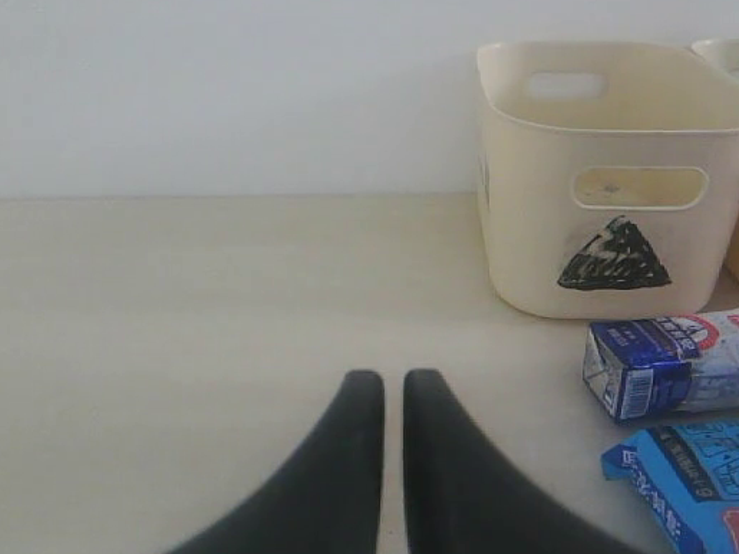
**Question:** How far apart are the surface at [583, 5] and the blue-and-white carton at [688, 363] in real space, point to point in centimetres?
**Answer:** roughly 33.6 cm

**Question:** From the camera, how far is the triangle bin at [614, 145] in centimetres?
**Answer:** roughly 38.8 cm

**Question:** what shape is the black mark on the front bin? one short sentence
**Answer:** It's a roughly filled-in triangle.

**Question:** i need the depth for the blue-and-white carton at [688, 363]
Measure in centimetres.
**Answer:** roughly 36.2 cm

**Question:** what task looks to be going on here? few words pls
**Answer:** Probably sorting items into bins

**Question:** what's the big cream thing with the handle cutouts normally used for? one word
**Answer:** Storage

